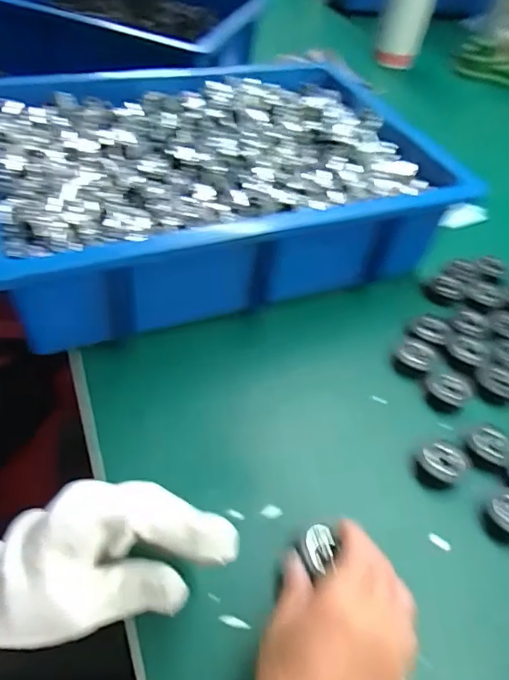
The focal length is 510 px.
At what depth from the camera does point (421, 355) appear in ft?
1.533

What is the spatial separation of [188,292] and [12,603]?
0.843ft

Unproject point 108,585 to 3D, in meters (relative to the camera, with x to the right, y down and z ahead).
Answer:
(-0.076, 0.128, 0.268)

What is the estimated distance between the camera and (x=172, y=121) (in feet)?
1.879

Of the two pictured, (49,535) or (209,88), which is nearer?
(49,535)

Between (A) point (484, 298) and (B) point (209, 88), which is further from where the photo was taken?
(B) point (209, 88)

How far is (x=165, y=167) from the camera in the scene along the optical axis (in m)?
0.556

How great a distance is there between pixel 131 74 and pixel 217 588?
56.7cm

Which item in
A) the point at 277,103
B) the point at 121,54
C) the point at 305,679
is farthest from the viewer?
the point at 121,54

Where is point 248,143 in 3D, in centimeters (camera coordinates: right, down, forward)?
(-0.7, -21.8, 55.6)

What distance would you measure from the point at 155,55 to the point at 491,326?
59.1 centimetres

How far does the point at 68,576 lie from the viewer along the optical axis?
266mm

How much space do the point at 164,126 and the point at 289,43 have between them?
0.625 m

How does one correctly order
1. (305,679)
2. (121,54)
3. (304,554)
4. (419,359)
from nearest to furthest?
(305,679), (304,554), (419,359), (121,54)

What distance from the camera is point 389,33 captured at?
1.090 m

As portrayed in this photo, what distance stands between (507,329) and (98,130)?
0.482m

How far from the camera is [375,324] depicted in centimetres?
50.0

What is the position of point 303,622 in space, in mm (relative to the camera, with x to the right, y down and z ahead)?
(25, 148, 275)

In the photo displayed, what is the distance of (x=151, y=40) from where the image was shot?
2.342ft

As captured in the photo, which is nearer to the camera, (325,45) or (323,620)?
(323,620)

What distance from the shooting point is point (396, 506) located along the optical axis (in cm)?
40.2

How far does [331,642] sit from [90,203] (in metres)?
0.431

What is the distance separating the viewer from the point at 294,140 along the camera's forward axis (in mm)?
556
